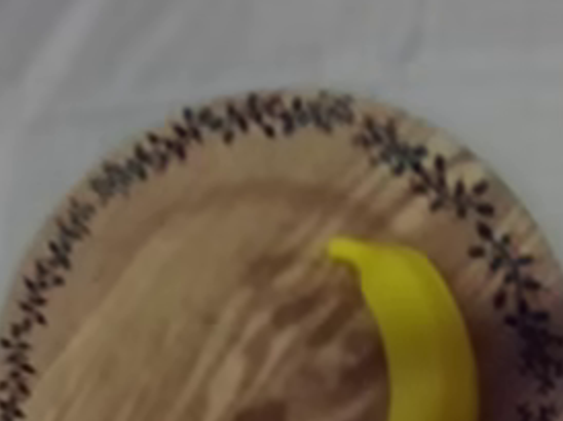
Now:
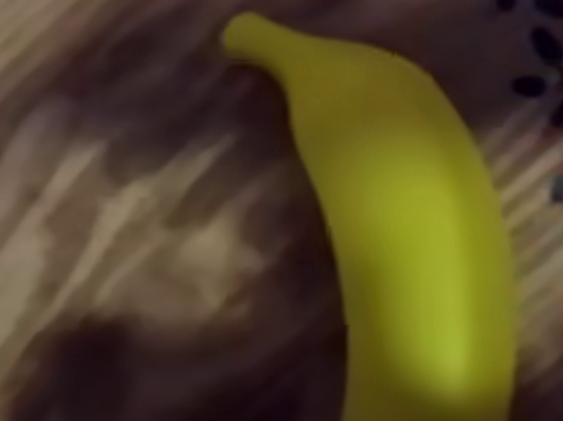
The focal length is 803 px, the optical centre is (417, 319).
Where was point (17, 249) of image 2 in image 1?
[227, 367]
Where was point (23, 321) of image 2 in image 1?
[231, 404]
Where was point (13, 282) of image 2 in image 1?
[225, 384]
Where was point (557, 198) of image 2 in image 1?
[498, 306]
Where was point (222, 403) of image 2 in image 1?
out of view
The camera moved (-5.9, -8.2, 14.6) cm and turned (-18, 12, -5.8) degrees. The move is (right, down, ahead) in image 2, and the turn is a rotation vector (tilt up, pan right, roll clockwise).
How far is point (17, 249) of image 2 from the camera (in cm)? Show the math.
Same point in image 1: (227, 367)
Lens distortion: too large to triangulate
Estimated depth ≈ 17.5 cm
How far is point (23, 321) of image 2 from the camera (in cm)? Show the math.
Same point in image 1: (231, 404)
Lens distortion: too large to triangulate
Estimated depth ≈ 17.7 cm
